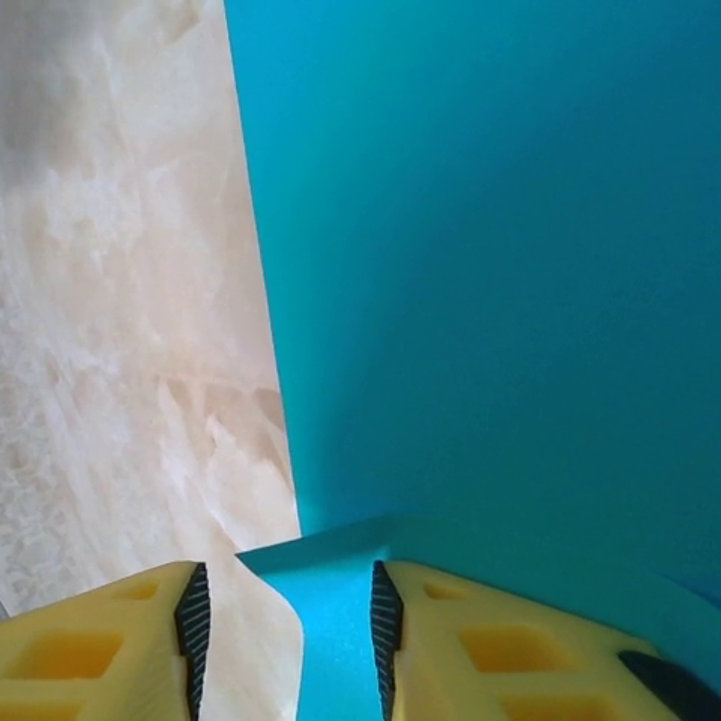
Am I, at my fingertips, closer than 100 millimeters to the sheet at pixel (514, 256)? Yes.
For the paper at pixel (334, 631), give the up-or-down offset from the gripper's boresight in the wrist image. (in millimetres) Down by 14 millimeters.
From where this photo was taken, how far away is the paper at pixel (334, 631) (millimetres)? 103 millimeters.
